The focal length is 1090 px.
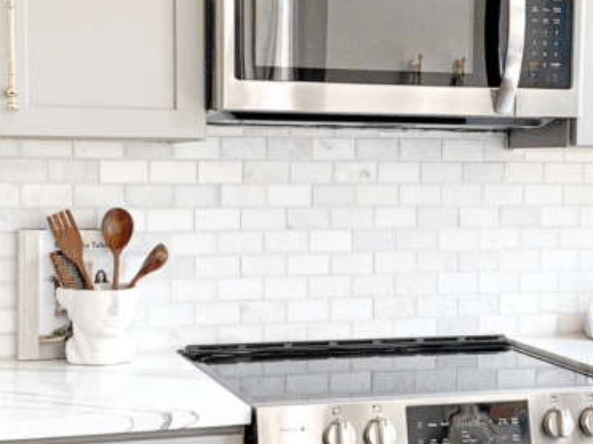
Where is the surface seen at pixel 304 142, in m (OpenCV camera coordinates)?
(0.02, -0.19, 2.68)

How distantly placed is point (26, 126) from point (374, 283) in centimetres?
98

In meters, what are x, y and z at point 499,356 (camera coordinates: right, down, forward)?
(0.49, 0.33, 2.60)

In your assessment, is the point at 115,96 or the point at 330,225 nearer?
the point at 115,96

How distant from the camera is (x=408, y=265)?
9.06 feet

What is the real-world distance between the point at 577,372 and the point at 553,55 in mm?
710

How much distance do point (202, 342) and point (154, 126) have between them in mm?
623

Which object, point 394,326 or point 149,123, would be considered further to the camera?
point 394,326

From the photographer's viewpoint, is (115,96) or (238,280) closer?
(115,96)

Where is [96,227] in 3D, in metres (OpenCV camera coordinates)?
(-0.46, 0.01, 2.56)

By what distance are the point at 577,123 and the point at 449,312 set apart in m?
0.62

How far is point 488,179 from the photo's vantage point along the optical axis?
2798 millimetres

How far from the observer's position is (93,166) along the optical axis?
8.38 ft

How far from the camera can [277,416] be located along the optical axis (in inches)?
77.3

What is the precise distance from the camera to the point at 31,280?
8.25 ft

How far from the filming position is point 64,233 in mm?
2471

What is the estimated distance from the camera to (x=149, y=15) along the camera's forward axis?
224 centimetres

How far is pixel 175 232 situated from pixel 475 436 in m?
0.92

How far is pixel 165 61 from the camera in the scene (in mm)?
2252

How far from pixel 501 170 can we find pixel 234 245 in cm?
73

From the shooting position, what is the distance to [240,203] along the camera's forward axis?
2644 millimetres
